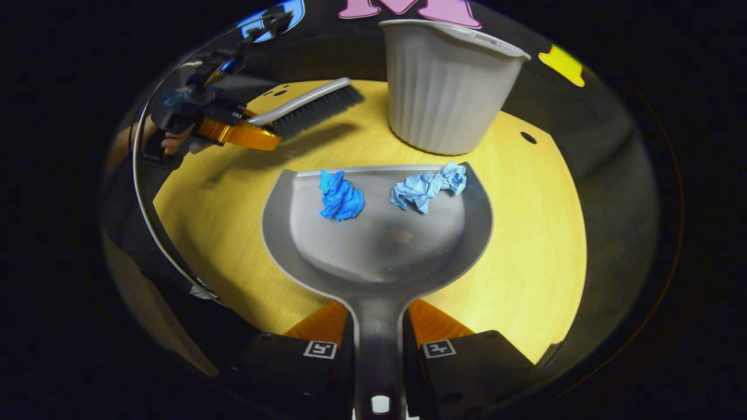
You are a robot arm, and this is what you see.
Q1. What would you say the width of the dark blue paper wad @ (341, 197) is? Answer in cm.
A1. ~4.4 centimeters

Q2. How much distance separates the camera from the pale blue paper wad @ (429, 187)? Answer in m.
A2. ~0.183 meters

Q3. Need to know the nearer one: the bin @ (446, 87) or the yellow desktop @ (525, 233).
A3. The bin

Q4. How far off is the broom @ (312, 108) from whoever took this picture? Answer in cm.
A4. ~18.9 centimeters

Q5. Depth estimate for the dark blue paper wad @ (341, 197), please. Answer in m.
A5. ~0.187 meters

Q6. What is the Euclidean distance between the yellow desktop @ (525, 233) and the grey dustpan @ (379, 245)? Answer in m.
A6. ~0.197 meters

